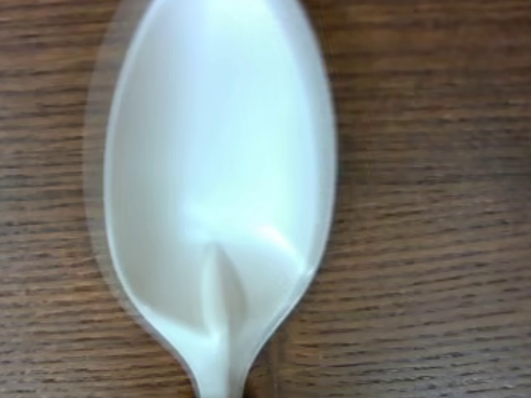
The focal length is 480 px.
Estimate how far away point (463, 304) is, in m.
0.093
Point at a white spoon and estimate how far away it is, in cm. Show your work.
Pixel: (213, 184)
Edge pixels: (105, 252), (321, 252)
Span in pixels = 321 - 105 = 216 px
True span ~ 4.0 cm
Distance = focal length * true span / span in pixels = 480 * 4.0 / 216 = 8.9 cm
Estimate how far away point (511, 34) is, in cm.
8.2
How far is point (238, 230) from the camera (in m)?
0.086
